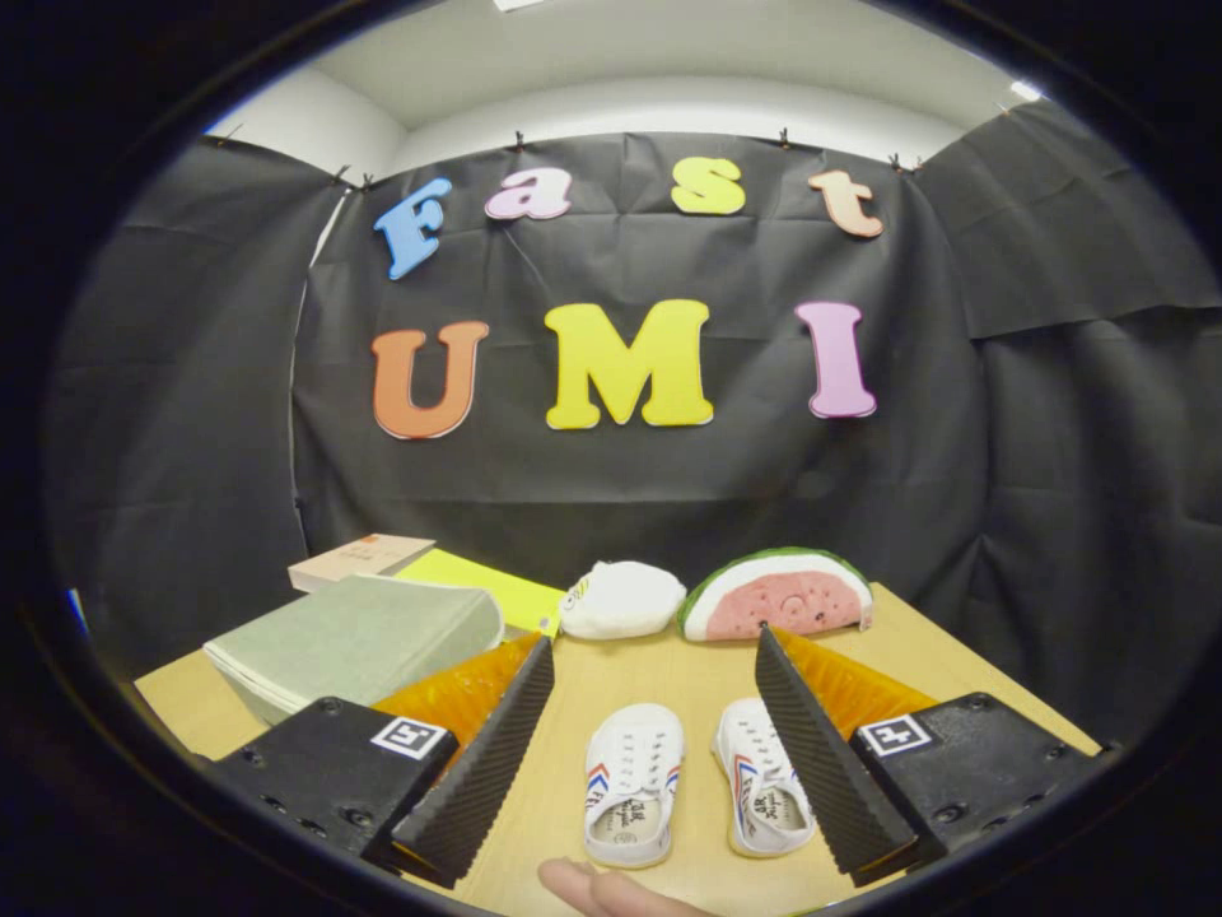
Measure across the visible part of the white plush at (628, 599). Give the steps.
Actual size ≈ 16.9 cm
Edges: (558, 603), (686, 597)
Size in the image = √((686 − 558)² + (603 − 597)²) = 128 px
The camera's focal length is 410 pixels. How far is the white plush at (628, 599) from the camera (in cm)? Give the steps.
Depth = focal length × actual size ÷ size in the image = 410 × 16.9 ÷ 128 = 54.1 cm
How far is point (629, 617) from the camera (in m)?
0.496
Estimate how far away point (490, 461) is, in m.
0.727
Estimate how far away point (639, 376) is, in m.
0.724
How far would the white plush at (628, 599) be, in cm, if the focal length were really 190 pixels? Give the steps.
Depth = focal length × actual size ÷ size in the image = 190 × 16.9 ÷ 128 = 25.1 cm
